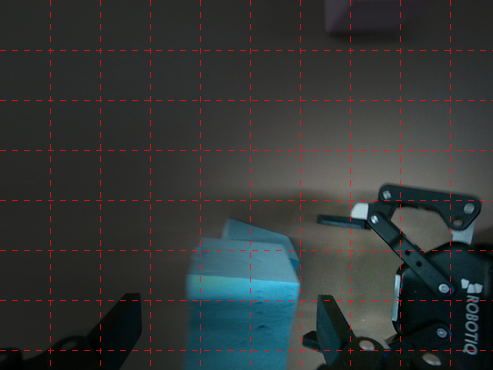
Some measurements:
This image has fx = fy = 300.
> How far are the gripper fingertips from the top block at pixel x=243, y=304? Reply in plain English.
Measured from the fingertips, the top block at pixel x=243, y=304 is 0.019 m away.
